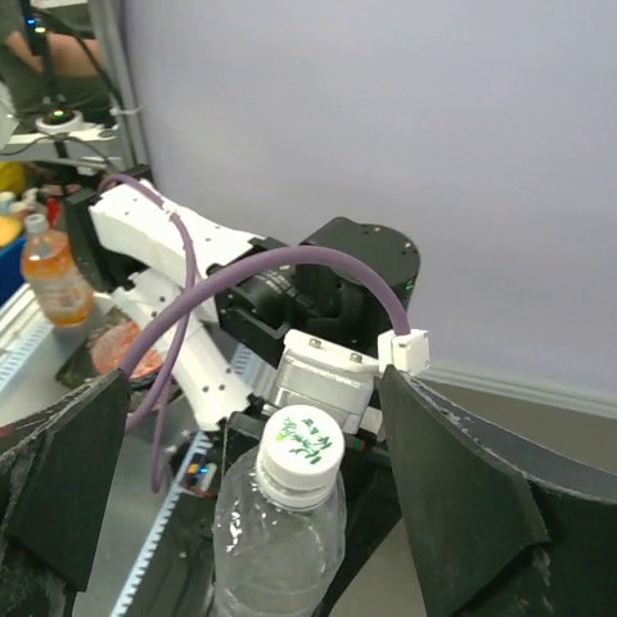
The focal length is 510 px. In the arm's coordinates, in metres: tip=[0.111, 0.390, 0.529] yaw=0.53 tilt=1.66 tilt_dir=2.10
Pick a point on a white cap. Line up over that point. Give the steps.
White cap: at (300, 455)
Spot straight below the gripper: (259, 464)
Offset right in the image ~ 0.014 m
Offset up in the image ~ -0.001 m
Image right, in the arm's axes = (cos(yaw), sin(yaw)) = (cos(0.53), sin(0.53)) = (0.863, 0.506)
Image up, in the arm's axes = (-sin(yaw), cos(yaw)) = (-0.506, 0.863)
Move = offset right * image right + offset up * image up = 0.014 * (0.863, 0.506) + (-0.001) * (-0.506, 0.863) = (0.013, 0.006) m
Goal = tip + move = (0.111, 0.390) + (0.013, 0.006) = (0.124, 0.396) m
Length of the move = sqrt(0.013**2 + 0.006**2) = 0.014 m
Lined up before moving (within 0.02 m)? 0.014 < 0.02, so yes
